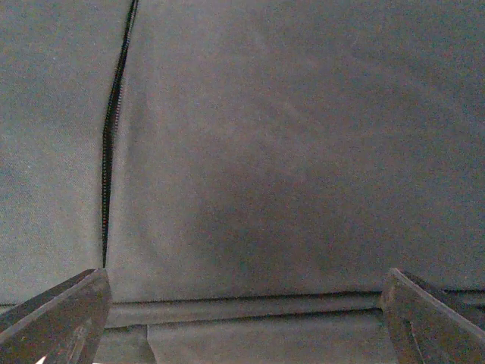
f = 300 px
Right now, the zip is 4.5 inches from the gripper tips.
